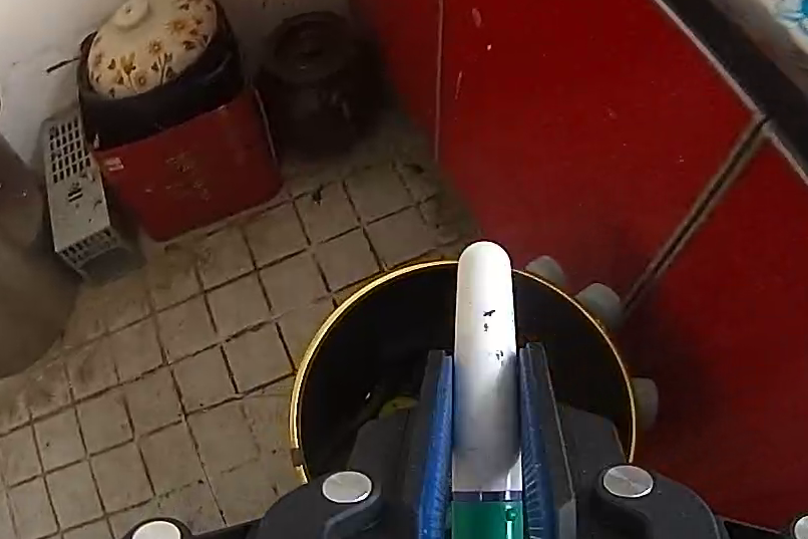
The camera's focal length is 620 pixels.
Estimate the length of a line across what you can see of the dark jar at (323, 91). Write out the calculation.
Physical span ≈ 25.3 cm
Endpoints: (299, 14), (343, 152)
Span in pixels = √((343 - 299)² + (152 - 14)²) = 145 px
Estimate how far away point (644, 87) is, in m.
0.39
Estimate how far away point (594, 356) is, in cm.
45.7
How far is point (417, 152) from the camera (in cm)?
111.4
